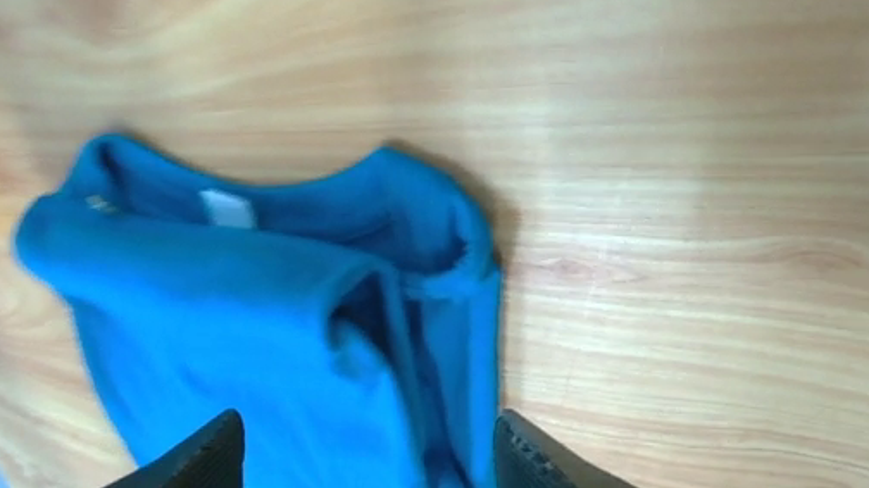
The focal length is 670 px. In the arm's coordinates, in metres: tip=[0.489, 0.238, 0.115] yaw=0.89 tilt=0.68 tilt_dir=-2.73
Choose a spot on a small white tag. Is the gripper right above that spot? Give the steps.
Small white tag: at (228, 211)
Where the gripper would land: (535, 271)
Error right in the image ≈ -0.123 m
Error up in the image ≈ -0.006 m (measured in the arm's xy plane; from this camera angle, the point appears above the landing spot)
Image right, in the arm's axes = (cos(yaw), sin(yaw)) = (cos(0.89), sin(0.89)) = (0.629, 0.777)
Image up, in the arm's axes = (-sin(yaw), cos(yaw)) = (-0.777, 0.629)
Move = error right · image right + error up · image up = -0.123 · (0.629, 0.777) + (-0.006) · (-0.777, 0.629) = (-0.073, -0.099) m
Goal = tip + move = (0.489, 0.238) + (-0.073, -0.099) = (0.416, 0.139) m
Length of the move = √((-0.073)² + (-0.099)²) = 0.123 m
Lined up (within 0.02 m)? 0.123 ≥ 0.02, so no
